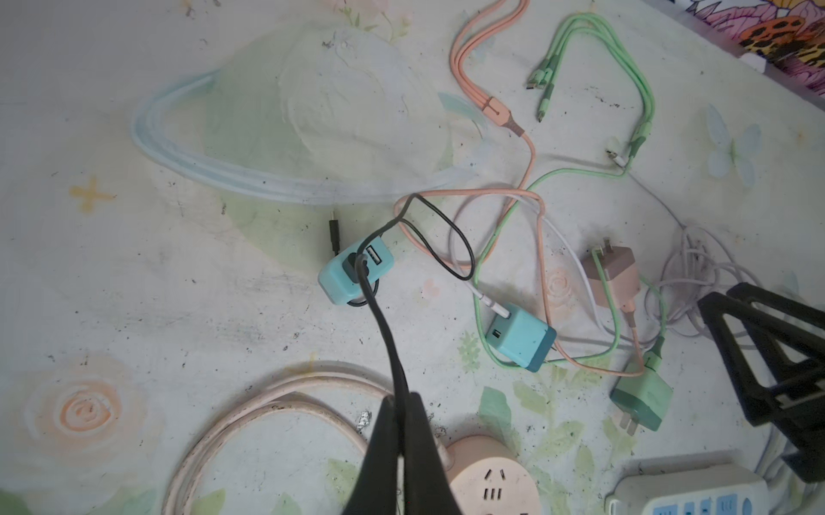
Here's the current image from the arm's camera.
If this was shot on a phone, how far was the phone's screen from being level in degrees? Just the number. 17
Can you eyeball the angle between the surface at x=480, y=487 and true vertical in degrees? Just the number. 88
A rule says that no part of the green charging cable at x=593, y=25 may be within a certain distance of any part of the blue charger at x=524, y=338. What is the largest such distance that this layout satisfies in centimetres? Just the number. 17.5
